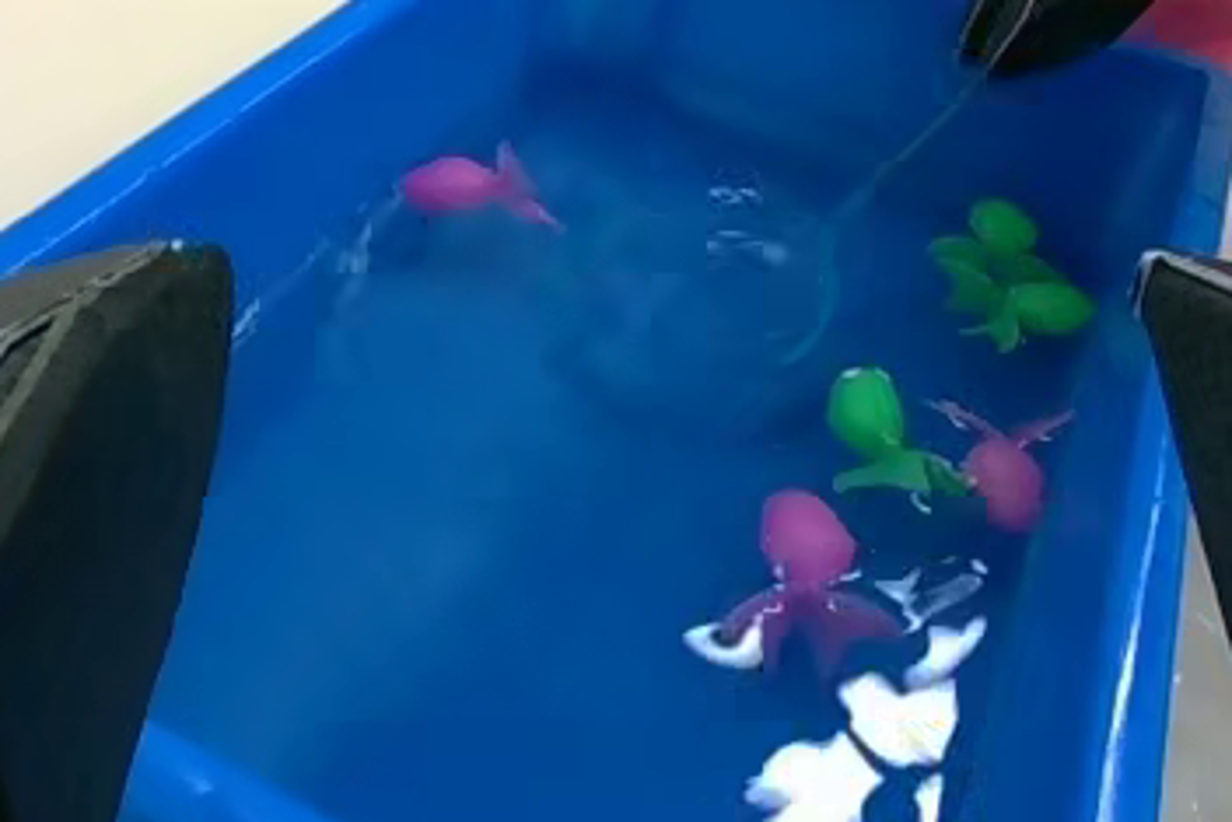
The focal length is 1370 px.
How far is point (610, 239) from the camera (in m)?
0.352
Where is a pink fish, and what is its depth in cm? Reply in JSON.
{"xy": [803, 540], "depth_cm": 26.6}
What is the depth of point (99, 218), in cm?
22.9
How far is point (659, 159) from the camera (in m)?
0.385
